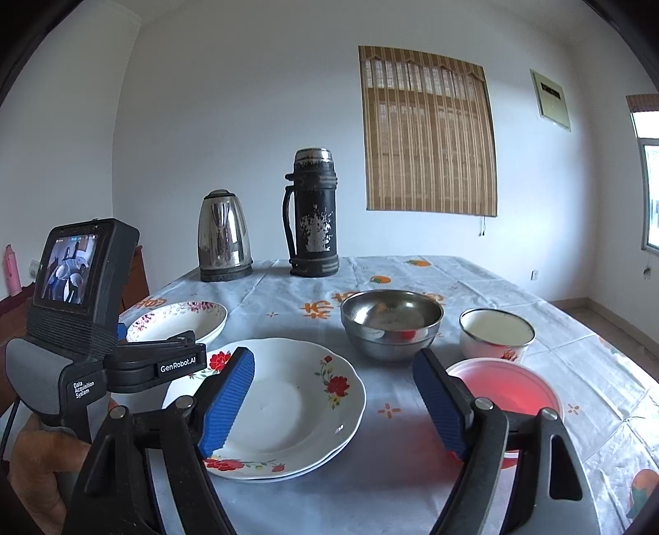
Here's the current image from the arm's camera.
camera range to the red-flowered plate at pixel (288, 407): 22.0 cm.
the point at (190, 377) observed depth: 21.2 cm.
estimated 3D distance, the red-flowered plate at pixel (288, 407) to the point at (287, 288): 36.7 cm.
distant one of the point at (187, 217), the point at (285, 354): The point at (187, 217).
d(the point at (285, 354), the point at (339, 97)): 206.6 cm.
